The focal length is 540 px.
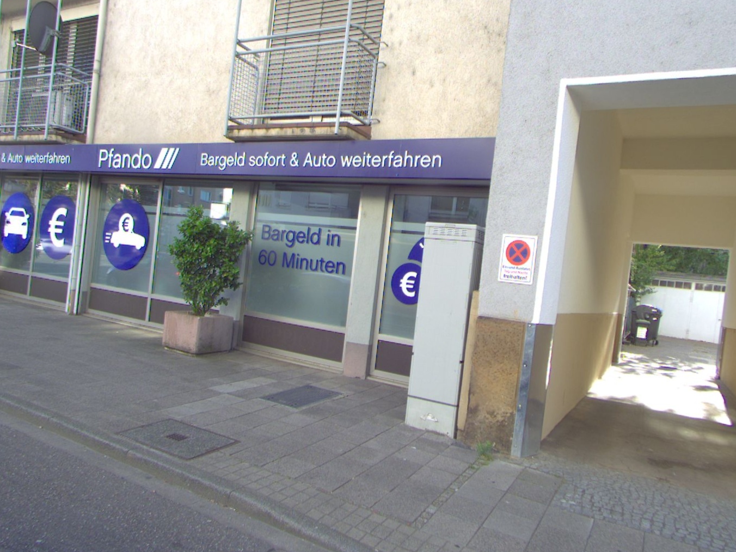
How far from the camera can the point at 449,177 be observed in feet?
19.5

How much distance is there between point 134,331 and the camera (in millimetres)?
8732

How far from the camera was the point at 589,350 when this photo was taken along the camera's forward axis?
25.5ft

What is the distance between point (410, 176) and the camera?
20.2ft

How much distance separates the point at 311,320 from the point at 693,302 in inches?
970

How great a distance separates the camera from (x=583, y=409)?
22.8 feet

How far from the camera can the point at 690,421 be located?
6904 millimetres

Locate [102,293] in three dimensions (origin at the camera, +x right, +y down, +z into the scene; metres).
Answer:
(-4.73, 0.30, 9.61)

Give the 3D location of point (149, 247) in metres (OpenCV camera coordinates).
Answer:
(-3.65, -0.45, 9.05)

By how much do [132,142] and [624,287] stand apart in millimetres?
11698

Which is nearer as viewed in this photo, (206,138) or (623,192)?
(206,138)

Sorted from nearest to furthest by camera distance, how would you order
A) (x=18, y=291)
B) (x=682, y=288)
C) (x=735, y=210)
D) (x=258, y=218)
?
(x=258, y=218), (x=18, y=291), (x=735, y=210), (x=682, y=288)

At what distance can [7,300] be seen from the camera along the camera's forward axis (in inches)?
426

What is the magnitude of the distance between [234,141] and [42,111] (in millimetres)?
4662

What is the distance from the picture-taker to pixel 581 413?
6610 millimetres

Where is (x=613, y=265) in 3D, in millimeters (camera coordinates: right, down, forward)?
(4551, -191, 9901)

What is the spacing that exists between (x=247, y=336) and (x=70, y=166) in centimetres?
444

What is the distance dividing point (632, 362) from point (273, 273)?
10978mm

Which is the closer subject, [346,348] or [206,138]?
[346,348]

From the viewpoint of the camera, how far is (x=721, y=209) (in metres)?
12.6

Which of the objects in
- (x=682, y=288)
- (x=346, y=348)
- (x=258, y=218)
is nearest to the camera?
(x=346, y=348)

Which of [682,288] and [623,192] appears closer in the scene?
[623,192]

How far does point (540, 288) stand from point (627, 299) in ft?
34.6
